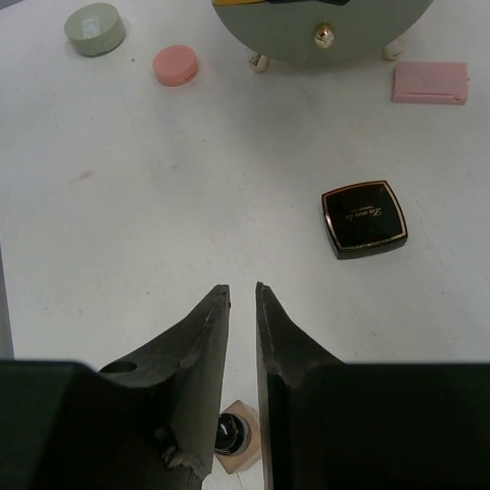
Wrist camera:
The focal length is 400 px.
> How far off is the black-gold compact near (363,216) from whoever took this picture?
35.2 cm
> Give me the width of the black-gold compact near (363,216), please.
6.7 cm
